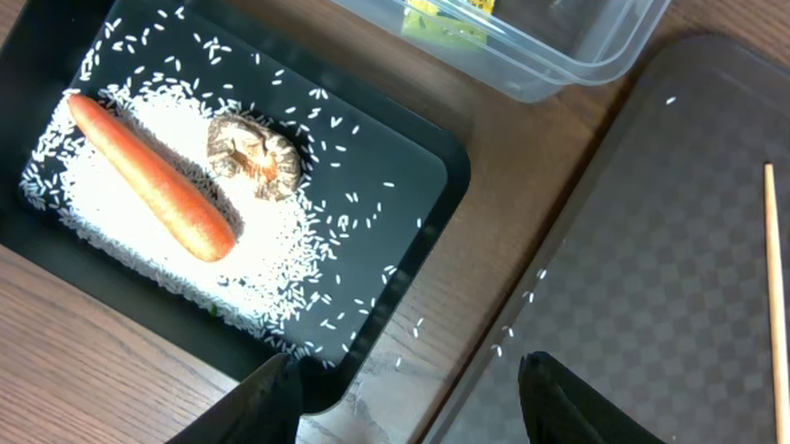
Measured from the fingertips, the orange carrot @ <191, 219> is 21.4 centimetres away.
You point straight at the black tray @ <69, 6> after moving 21.0 centimetres left and 7.5 centimetres up.
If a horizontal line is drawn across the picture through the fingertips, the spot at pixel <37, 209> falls above it.
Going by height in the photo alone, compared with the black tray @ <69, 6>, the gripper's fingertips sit lower.
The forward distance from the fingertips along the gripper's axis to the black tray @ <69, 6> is 22.5 centimetres.
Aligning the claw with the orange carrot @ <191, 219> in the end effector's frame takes 13.1 centimetres left and 4.1 centimetres down.
